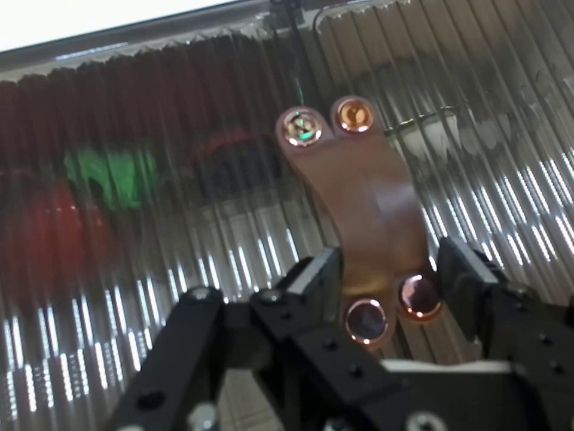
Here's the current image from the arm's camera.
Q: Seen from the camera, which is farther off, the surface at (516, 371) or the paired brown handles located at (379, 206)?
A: The paired brown handles located at (379, 206).
